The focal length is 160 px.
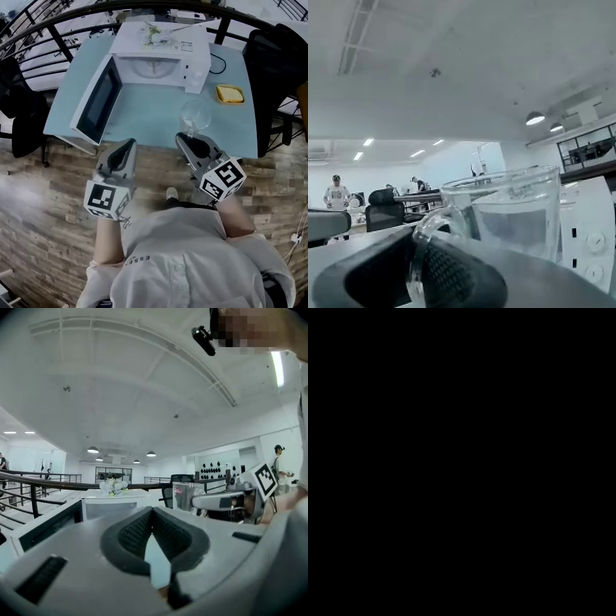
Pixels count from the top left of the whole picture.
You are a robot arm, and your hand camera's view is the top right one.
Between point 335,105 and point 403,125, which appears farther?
point 403,125

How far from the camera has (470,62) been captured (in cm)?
325.9

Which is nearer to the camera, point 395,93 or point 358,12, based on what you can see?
point 358,12

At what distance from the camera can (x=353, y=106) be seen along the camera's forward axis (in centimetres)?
230.2

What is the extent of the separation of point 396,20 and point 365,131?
1.951 meters

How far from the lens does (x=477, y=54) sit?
308.0 centimetres

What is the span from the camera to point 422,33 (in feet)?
7.214

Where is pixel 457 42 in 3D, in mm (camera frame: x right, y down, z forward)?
(12, -2102, 2662)

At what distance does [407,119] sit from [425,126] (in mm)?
439

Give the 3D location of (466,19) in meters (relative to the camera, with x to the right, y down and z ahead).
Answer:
(0.189, -2.239, 2.217)

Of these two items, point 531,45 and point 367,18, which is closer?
point 367,18

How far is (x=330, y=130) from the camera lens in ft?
6.624

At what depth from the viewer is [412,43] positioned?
7.629 feet

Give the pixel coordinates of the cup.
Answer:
(511,217)

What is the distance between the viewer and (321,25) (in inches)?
48.74

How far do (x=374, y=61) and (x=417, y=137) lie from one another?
1738 mm

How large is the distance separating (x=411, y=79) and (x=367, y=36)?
52.91 inches

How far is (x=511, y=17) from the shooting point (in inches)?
92.74
